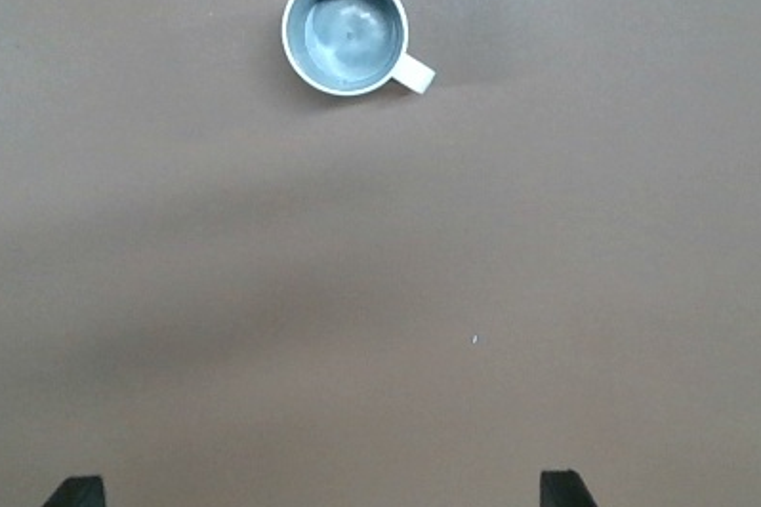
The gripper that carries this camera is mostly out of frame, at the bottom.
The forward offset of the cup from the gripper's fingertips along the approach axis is 42 cm.
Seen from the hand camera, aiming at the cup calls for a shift up.
